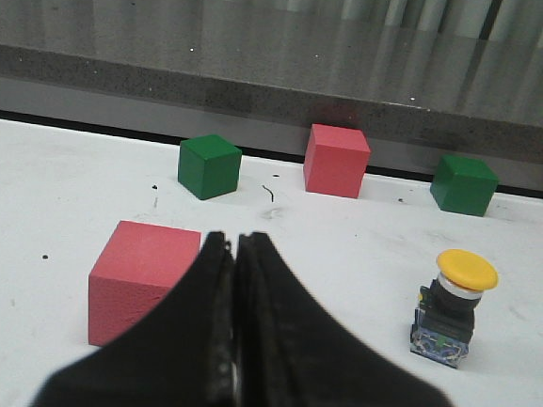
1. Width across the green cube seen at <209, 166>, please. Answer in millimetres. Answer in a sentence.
The breadth of the green cube seen at <209, 166> is about 65 mm.
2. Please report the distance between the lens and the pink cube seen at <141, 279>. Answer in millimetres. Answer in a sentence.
The z-distance from the camera to the pink cube seen at <141, 279> is 274 mm.
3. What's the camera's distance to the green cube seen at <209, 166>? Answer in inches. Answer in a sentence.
The z-distance from the camera to the green cube seen at <209, 166> is 18.2 in.
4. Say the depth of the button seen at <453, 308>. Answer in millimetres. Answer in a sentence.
The button seen at <453, 308> is at a depth of 310 mm.
